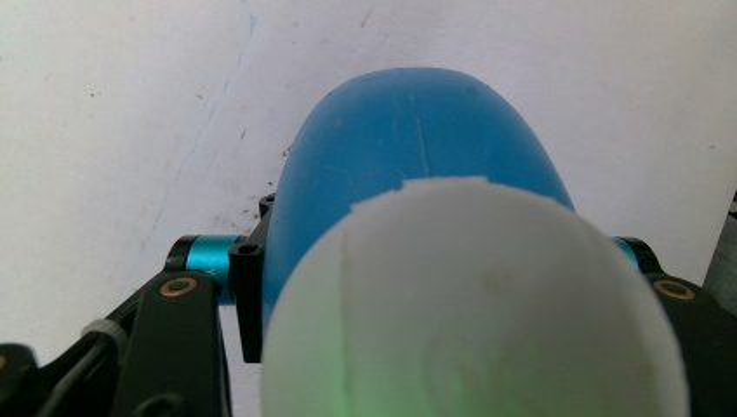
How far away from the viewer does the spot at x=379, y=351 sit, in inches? 2.4 inches, roughly.
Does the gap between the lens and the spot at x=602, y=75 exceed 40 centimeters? No.
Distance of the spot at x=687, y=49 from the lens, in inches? It's roughly 8.9 inches from the lens.
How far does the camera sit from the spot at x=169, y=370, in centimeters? 6.1 centimeters from the camera.
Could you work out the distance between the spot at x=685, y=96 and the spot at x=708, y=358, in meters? Estimated: 0.221 meters.
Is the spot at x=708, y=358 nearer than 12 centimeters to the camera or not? Yes.
